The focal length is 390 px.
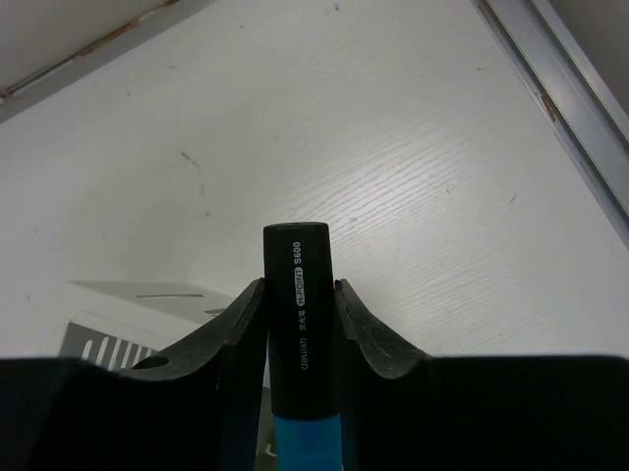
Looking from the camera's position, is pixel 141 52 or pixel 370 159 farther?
pixel 141 52

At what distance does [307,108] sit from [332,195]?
0.250ft

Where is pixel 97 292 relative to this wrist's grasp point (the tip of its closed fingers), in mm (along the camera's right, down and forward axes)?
(-98, 7, 32)

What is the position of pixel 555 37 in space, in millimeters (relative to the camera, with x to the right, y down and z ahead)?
(188, -157, 301)

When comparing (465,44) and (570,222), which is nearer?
(570,222)

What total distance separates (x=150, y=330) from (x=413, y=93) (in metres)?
0.25

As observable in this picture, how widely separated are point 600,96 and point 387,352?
324mm

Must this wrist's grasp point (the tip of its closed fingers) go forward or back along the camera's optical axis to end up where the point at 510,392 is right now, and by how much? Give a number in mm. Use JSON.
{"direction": "back", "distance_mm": 118}

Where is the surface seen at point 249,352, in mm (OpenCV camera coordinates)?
(-16, 28, 93)

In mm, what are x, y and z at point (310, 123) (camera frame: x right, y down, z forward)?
(-5, -93, 312)

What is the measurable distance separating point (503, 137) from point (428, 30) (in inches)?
4.17

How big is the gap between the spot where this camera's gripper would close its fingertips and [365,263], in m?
0.15

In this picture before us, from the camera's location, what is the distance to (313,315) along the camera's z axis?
141 millimetres

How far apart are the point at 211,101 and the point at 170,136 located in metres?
0.05

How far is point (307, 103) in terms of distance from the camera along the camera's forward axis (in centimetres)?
31.5

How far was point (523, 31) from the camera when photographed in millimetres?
303

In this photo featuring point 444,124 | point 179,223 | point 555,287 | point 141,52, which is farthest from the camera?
point 141,52

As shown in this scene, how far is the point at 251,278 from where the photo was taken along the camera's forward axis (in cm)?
30.3

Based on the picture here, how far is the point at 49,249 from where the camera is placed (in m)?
0.33

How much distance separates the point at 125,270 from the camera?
31.9cm

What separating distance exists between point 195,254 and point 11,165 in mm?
199

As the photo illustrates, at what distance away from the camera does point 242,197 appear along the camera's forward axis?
0.31 meters

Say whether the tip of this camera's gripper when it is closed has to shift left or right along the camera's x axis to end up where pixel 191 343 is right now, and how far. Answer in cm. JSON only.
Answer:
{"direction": "left", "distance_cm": 2.3}

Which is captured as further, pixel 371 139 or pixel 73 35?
pixel 73 35

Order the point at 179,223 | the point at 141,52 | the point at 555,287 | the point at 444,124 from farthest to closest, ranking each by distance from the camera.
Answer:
the point at 141,52 > the point at 179,223 > the point at 444,124 > the point at 555,287

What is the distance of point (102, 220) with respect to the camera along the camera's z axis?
1.074 ft

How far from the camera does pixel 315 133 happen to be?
0.31 m
